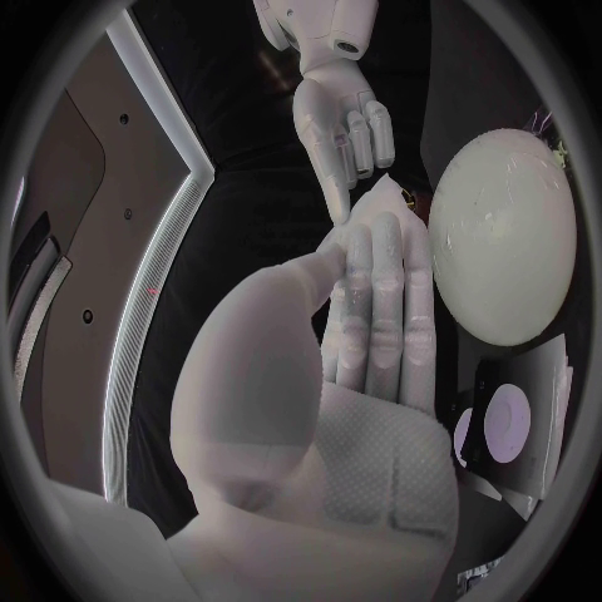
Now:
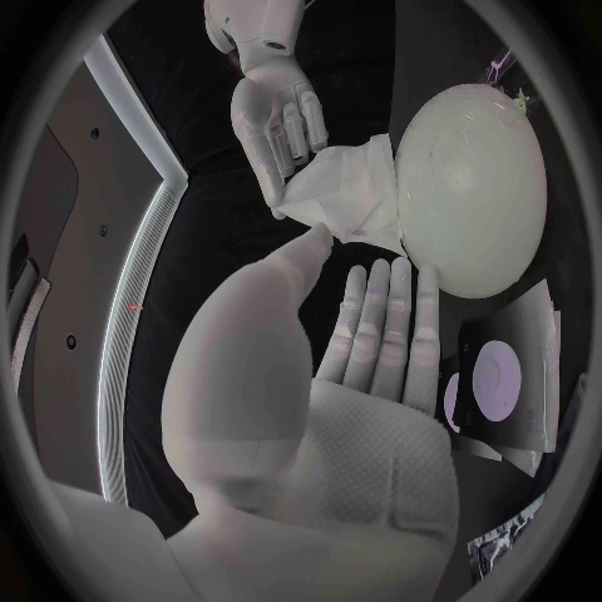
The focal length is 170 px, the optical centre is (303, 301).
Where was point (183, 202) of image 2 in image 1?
[208, 195]
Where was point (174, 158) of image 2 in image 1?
[202, 151]
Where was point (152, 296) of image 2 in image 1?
[171, 283]
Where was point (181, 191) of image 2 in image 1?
[207, 184]
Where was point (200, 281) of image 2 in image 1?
[220, 276]
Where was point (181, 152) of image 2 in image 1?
[209, 146]
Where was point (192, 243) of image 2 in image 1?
[215, 237]
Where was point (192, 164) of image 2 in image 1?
[219, 159]
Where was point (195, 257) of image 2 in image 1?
[217, 251]
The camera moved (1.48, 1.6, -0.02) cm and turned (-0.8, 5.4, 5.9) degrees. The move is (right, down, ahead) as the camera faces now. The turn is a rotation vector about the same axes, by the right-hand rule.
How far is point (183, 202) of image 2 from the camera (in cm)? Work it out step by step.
Same point in image 1: (208, 195)
Lens distortion: too large to triangulate
Estimated depth ≈ 116.9 cm
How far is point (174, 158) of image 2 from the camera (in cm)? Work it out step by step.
Same point in image 1: (202, 151)
Lens distortion: too large to triangulate
Estimated depth ≈ 103.8 cm
